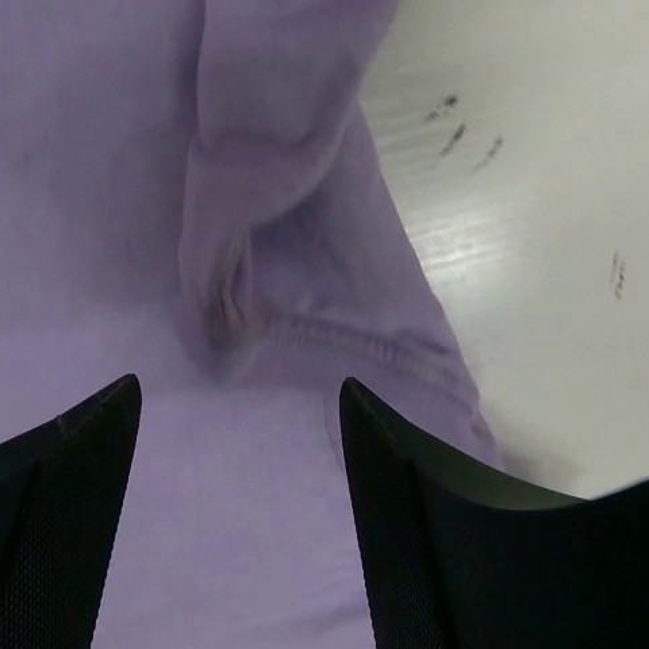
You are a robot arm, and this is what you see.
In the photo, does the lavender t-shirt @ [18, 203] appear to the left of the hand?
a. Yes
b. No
a
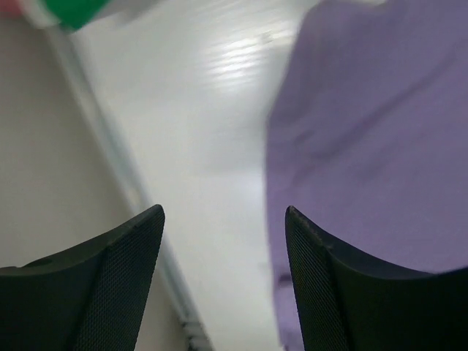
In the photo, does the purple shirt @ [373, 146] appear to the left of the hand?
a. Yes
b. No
b
